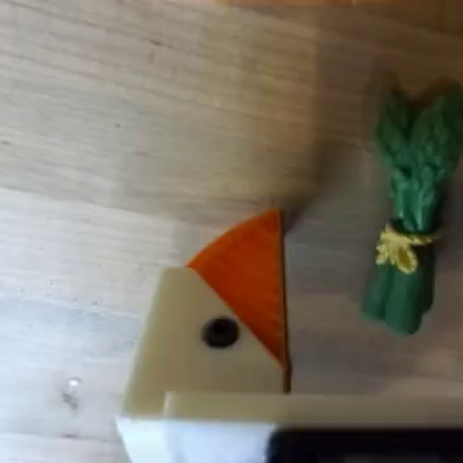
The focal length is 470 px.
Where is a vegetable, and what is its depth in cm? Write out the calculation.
Location: (412, 205)
Opposite edges: (406, 333), (425, 98)
Apparent size = √((425 − 406)² + (333 − 98)²) = 236 px
Real size ≈ 9.7 cm
Distance = focal length × real size ÷ apparent size = 470 × 9.7 ÷ 236 = 19.3 cm
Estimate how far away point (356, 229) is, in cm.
20.6
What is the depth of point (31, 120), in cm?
18.0
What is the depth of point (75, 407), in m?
0.235
